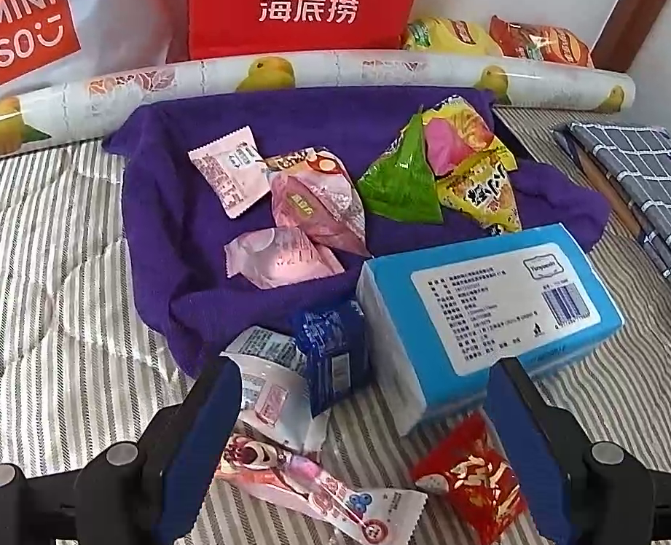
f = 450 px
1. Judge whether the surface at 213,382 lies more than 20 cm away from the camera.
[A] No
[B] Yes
A
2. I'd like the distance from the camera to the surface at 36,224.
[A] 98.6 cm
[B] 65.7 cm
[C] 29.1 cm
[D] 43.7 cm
C
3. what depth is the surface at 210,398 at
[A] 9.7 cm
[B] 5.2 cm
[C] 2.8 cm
A
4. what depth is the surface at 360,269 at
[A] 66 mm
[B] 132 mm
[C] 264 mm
C
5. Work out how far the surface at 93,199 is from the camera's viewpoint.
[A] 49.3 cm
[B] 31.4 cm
B
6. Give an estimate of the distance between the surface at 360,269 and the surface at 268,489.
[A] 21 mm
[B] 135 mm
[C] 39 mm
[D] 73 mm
B
